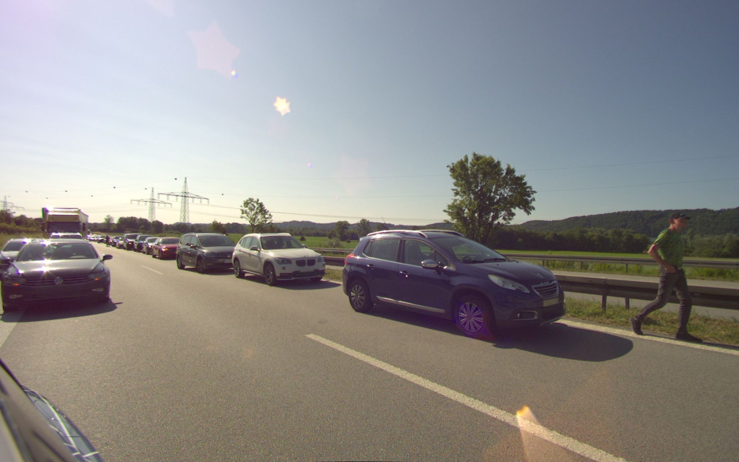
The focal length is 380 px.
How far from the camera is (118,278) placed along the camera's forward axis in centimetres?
1388

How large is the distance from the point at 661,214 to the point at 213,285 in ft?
35.9

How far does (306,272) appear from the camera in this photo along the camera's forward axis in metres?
11.1

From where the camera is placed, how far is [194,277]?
14264 millimetres

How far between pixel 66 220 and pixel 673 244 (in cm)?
4021

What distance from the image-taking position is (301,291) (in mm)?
10112

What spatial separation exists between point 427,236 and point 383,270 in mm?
1000

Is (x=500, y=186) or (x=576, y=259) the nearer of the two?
(x=576, y=259)

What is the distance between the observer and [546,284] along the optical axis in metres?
5.41

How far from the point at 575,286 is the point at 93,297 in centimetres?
953

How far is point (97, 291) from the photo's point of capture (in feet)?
26.7

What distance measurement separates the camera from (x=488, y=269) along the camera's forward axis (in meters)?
5.39

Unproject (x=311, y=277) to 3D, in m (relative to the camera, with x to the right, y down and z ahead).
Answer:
(-1.57, 1.39, 11.41)

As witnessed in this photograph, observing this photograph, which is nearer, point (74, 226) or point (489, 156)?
point (489, 156)

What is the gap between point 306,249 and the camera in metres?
12.6

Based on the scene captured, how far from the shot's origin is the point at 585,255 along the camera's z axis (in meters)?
19.2

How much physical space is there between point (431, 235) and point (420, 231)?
24 centimetres

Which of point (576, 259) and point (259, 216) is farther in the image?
point (259, 216)

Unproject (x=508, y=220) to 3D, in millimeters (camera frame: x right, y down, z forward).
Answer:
(10518, -629, 27945)

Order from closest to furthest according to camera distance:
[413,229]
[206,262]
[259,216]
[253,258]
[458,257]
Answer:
[458,257]
[413,229]
[253,258]
[206,262]
[259,216]

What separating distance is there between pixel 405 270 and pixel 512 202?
2297 centimetres

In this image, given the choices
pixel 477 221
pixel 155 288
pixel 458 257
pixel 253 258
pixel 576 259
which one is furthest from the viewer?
pixel 477 221

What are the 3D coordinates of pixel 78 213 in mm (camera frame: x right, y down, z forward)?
(-25666, -1467, 34511)
